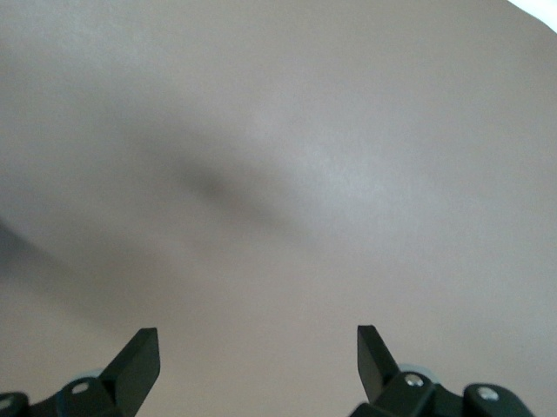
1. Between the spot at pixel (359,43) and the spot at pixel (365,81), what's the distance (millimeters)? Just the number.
43
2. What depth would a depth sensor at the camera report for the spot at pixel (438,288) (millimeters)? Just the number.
427
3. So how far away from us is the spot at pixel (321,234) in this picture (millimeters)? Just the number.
422
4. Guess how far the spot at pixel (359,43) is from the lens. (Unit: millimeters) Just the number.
387
